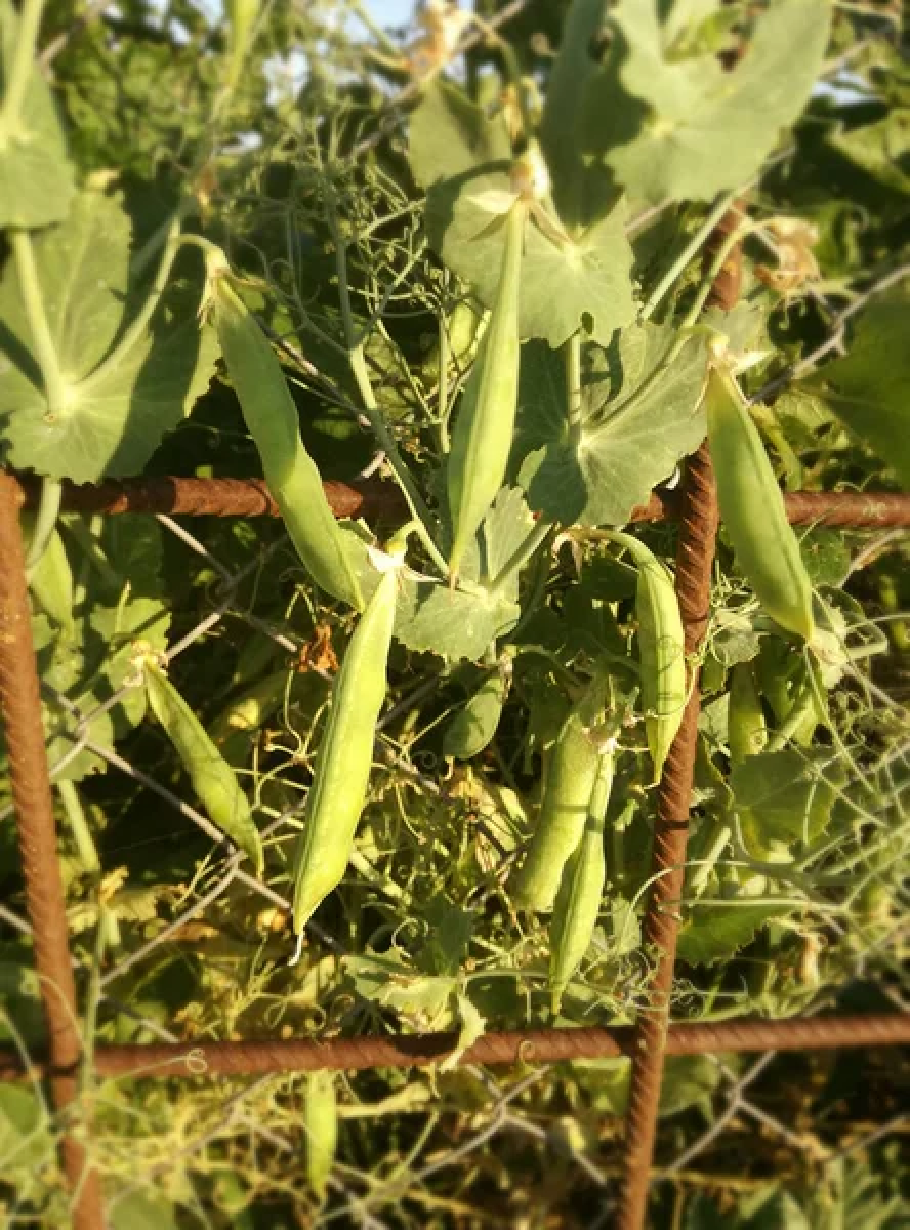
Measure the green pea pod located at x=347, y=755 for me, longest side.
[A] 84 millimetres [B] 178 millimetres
[A] 84 millimetres

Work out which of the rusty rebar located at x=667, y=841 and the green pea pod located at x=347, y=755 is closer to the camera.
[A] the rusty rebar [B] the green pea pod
[B] the green pea pod

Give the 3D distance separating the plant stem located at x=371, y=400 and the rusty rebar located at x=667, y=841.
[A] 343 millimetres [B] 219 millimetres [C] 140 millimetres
[C] 140 millimetres

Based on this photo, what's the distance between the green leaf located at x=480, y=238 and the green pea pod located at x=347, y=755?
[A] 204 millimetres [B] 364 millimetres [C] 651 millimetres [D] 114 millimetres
[D] 114 millimetres

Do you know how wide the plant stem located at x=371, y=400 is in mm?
3 millimetres

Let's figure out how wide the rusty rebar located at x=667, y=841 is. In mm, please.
8 millimetres

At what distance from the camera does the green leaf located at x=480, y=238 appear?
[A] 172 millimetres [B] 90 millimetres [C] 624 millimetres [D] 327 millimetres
[D] 327 millimetres

